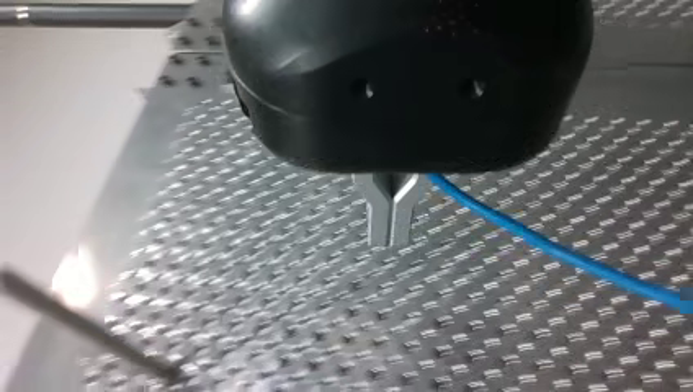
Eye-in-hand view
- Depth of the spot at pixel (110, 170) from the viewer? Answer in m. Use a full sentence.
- The depth of the spot at pixel (110, 170) is 0.442 m.
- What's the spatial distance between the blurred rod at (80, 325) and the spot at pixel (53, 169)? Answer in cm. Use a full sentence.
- In the real scene, the blurred rod at (80, 325) and the spot at pixel (53, 169) are separated by 27.4 cm, point to point.
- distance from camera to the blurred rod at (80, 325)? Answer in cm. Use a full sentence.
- Along the camera's viewing axis, the blurred rod at (80, 325) is 25.1 cm out.
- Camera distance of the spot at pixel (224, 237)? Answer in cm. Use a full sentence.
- From where the picture was taken, the spot at pixel (224, 237) is about 38.9 cm away.
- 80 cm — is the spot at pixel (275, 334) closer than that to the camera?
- Yes
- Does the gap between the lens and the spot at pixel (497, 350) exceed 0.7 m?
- No
